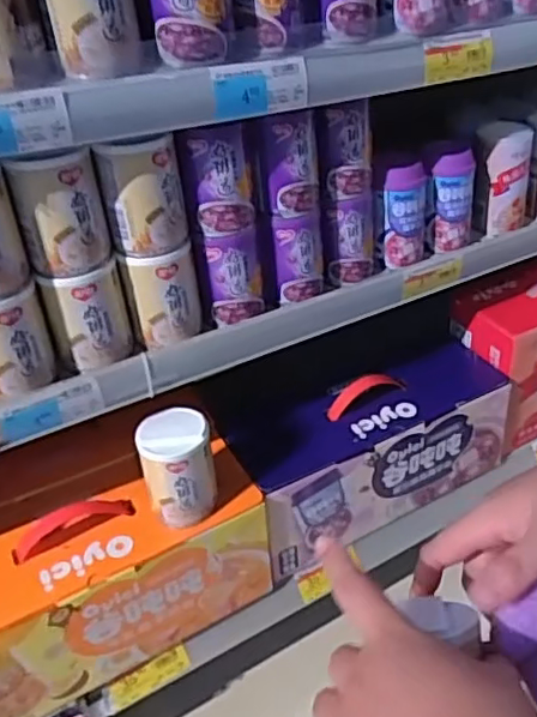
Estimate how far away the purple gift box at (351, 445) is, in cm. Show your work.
Edge pixels: (266, 512), (508, 379)
Actual size ≈ 33.4 cm
Size in pixels = √((508 − 266)² + (512 − 379)²) = 276 px
Focal length ≈ 700 px
Distance = focal length × actual size / size in pixels = 700 × 33.4 / 276 = 84.7 cm
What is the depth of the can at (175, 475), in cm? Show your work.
Edge pixels: (164, 409), (196, 523)
Actual size ≈ 11.2 cm
Size in pixels = √((196 − 164)² + (523 − 409)²) = 118 px
Distance = focal length × actual size / size in pixels = 700 × 11.2 / 118 = 66.4 cm
